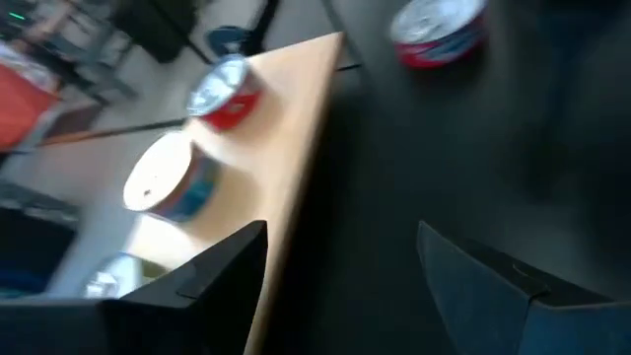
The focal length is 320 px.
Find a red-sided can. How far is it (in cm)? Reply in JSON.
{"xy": [227, 94], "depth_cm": 32.6}
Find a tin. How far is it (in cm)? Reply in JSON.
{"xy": [172, 180], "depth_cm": 28.1}
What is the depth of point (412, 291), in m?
0.22
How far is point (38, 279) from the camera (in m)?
2.09
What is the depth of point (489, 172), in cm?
23.5
